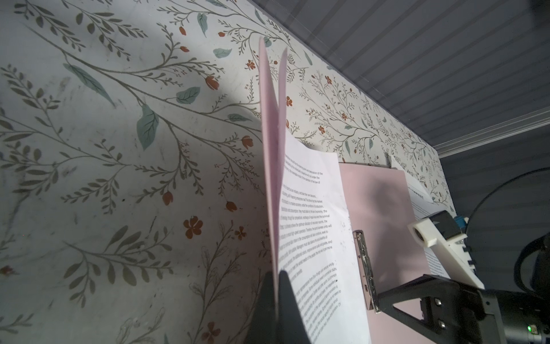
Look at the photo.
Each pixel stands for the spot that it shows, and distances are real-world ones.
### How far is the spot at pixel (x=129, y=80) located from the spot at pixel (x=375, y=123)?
Best guess: 47.5 centimetres.

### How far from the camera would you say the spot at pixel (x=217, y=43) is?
About 24.3 centimetres from the camera.

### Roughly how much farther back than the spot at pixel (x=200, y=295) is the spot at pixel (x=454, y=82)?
34.1 centimetres more distance.

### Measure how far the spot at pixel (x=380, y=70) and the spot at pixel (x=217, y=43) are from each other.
Around 40.9 centimetres, point to point.

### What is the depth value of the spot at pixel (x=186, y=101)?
Roughly 19.7 centimetres.

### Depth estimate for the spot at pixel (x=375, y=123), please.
That's 46.5 centimetres.

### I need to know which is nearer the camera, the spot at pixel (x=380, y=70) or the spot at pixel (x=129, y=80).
The spot at pixel (x=129, y=80), I think.

